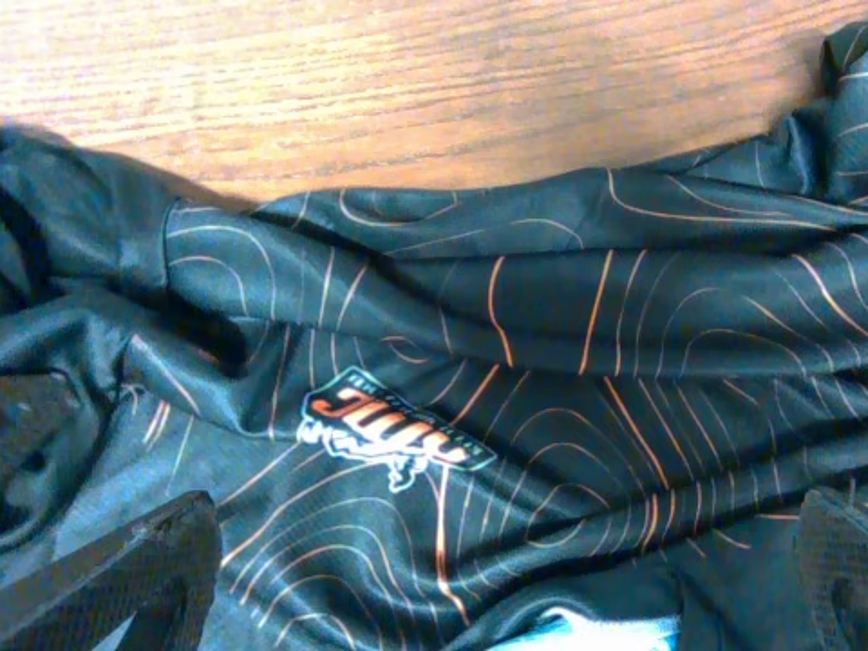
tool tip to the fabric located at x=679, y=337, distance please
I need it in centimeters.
about 16.1 centimeters
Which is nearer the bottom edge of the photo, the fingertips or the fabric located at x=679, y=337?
the fingertips
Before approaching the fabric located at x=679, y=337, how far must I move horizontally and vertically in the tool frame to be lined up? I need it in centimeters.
7.0 centimeters right / 3.2 centimeters down
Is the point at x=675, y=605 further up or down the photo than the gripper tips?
down
